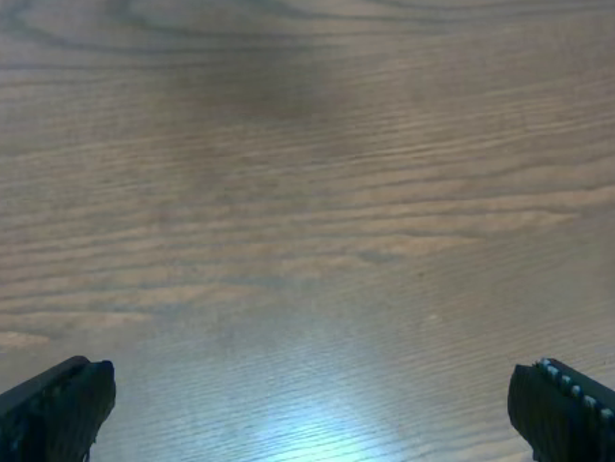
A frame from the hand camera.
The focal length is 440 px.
How long would a straight line from pixel <263, 383> to pixel <114, 7> be (millimetres)? Answer: 325 millimeters
How long would a straight line from pixel <402, 67> to pixel <491, 442> be (millimetres)? Answer: 325 millimeters
How long would a straight line from pixel <150, 453> to pixel <509, 363> be (millimetres)? Answer: 292 millimeters
Estimate the camera's range to pixel <263, 383>. (Unit: millimetres) Answer: 340 millimeters
